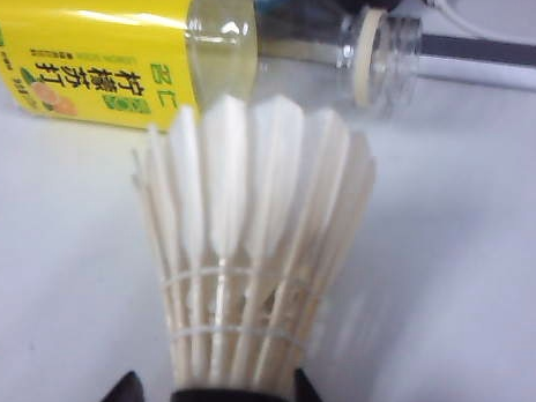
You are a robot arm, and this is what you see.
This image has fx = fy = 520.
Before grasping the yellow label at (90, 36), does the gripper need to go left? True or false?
true

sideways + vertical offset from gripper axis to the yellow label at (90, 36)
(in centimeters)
Move 5.2 cm left and 2.9 cm up.

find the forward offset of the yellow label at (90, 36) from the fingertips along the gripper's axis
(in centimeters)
Still 10.9 cm.

